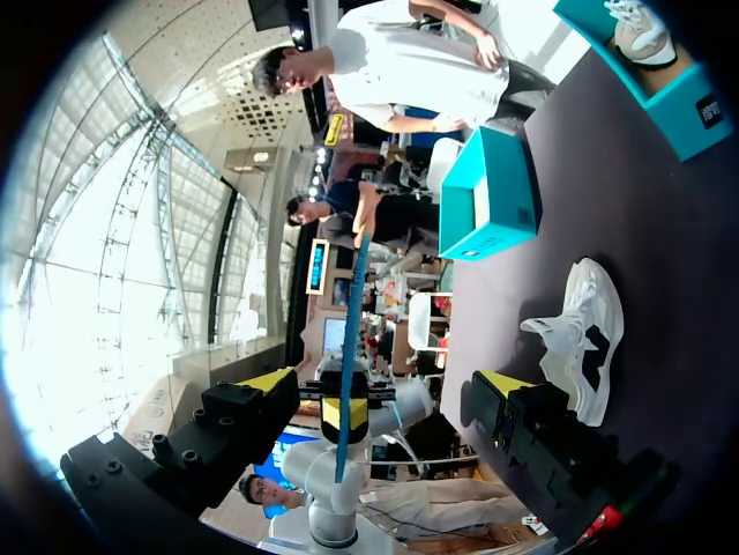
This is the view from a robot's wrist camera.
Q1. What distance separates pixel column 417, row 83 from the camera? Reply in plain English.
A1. Close to 63.0 centimetres.

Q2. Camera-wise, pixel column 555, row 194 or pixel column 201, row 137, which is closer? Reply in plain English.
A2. Pixel column 555, row 194.

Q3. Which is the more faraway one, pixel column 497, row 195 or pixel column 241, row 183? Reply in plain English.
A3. It's pixel column 241, row 183.

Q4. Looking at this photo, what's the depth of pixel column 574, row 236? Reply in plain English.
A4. Roughly 36.7 centimetres from the viewpoint.

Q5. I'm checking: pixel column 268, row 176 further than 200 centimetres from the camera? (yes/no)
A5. yes

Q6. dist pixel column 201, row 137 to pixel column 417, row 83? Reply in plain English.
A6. About 566.4 centimetres.

